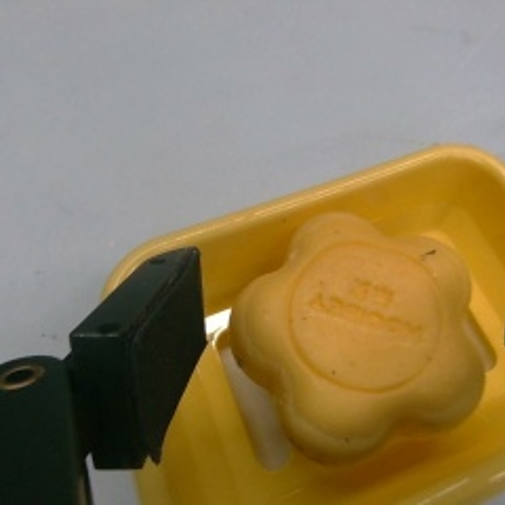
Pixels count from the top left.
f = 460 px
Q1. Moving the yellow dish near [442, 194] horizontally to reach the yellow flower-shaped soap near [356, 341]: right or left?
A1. left

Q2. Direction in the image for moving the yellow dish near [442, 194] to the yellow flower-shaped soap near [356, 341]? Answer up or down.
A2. down

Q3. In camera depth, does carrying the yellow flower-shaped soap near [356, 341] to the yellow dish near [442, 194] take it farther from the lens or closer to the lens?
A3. farther

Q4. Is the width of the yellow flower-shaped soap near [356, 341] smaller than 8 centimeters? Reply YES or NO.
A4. YES

